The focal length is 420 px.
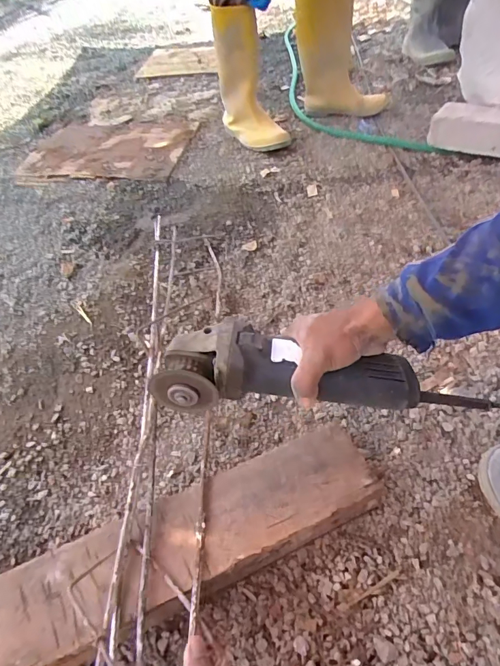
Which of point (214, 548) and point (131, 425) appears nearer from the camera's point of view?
point (214, 548)

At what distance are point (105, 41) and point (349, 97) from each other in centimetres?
124.6

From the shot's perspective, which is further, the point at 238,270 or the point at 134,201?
the point at 134,201

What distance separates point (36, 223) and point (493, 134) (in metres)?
1.09

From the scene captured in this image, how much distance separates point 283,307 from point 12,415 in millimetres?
453

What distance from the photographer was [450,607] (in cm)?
42.0

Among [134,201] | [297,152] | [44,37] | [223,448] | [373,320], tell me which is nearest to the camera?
[373,320]

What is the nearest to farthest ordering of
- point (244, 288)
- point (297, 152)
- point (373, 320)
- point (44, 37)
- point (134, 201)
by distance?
point (373, 320), point (244, 288), point (134, 201), point (297, 152), point (44, 37)

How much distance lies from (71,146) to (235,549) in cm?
117.0

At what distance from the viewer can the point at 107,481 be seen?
1.747 ft

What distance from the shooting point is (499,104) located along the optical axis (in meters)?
1.09

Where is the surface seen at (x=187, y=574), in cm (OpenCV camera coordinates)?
(-6.0, 23.2, 40.1)

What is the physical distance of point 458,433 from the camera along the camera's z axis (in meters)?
0.55

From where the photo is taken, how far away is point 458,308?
367 mm

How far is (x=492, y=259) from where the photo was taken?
0.34m

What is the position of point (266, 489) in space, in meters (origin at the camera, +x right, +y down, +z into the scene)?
(0.018, 0.172, 0.459)

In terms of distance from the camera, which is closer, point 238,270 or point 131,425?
point 131,425

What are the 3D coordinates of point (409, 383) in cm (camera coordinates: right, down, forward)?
(16.2, 5.2, 42.5)

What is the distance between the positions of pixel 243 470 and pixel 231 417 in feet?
0.39

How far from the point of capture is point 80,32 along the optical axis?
77.49 inches

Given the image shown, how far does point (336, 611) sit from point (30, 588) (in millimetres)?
300

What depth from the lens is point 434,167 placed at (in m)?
1.07

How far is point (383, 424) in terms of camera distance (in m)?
0.56
